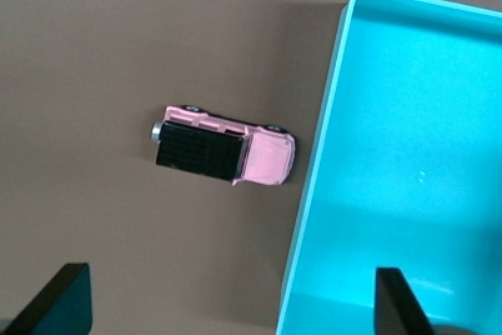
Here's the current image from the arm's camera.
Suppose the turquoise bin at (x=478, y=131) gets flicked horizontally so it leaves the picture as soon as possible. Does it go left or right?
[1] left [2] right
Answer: 2
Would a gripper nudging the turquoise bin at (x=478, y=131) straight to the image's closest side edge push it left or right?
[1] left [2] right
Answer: 2
